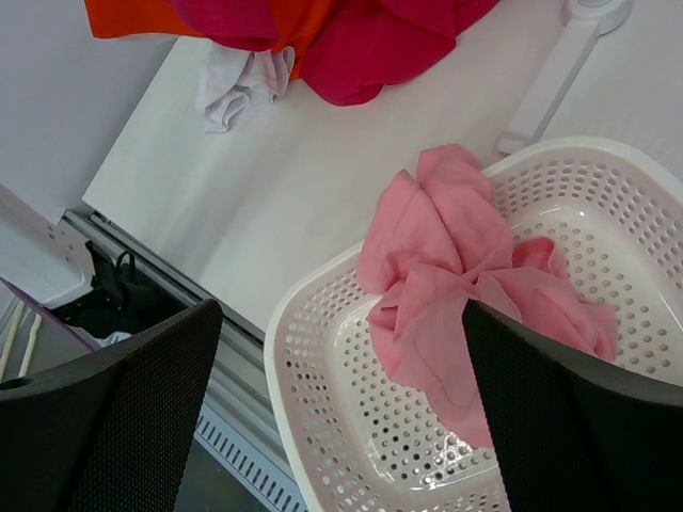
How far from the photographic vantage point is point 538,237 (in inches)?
15.33

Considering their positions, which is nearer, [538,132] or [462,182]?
[462,182]

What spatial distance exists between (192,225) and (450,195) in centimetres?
39.5

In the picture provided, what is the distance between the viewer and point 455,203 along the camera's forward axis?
0.328 metres

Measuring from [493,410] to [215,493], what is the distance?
0.441 meters

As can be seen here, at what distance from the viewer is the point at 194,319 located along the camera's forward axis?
12.5cm

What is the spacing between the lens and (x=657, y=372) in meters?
0.323

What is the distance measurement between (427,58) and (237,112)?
279 mm

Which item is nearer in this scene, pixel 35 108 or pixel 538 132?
pixel 538 132

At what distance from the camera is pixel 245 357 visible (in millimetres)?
489

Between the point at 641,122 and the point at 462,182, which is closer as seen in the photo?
the point at 462,182

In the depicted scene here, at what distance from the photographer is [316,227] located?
1.638ft

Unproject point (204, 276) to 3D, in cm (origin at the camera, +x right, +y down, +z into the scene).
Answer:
(-18.8, 2.4, 55.2)

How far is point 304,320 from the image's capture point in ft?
1.349

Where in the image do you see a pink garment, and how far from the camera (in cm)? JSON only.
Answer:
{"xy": [448, 256], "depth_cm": 33.8}

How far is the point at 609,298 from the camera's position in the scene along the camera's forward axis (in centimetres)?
35.1

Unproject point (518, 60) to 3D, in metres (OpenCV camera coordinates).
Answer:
(0.188, -0.217, 0.452)

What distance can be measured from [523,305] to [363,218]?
22.3 cm
